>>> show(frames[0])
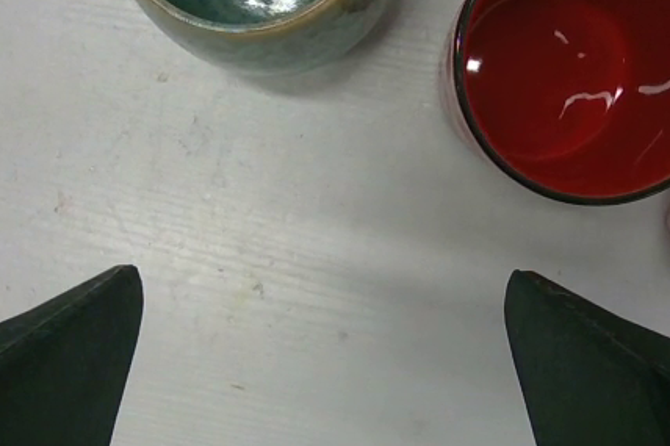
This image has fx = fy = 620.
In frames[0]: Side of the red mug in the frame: right.
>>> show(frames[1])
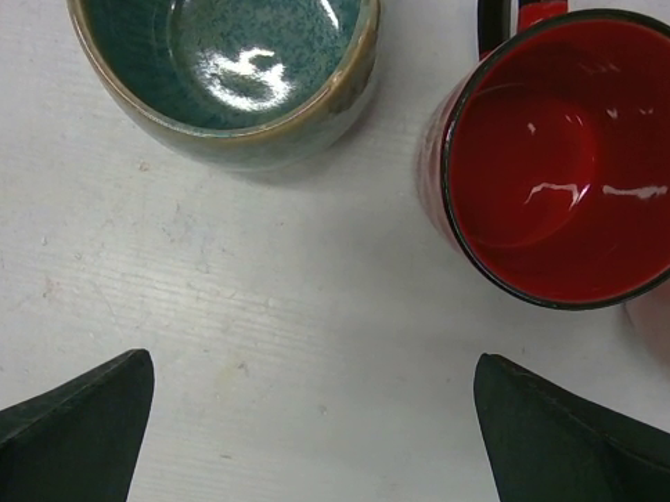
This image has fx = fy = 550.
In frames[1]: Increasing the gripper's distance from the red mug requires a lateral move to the left.
